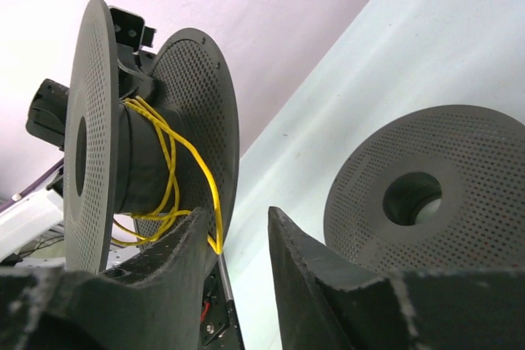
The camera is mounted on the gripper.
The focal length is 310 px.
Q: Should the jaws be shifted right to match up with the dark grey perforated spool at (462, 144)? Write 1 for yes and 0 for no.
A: 1
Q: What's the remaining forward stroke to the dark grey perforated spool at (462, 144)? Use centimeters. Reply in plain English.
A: Along the tool axis, the dark grey perforated spool at (462, 144) sits beyond the tool tip by 11.3 cm.
